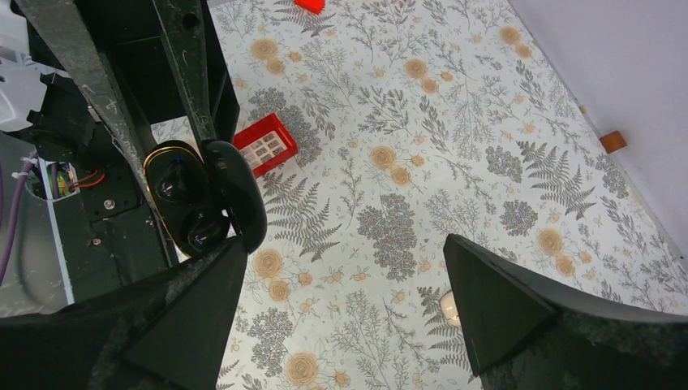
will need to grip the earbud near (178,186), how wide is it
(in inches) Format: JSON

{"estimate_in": 0.5}

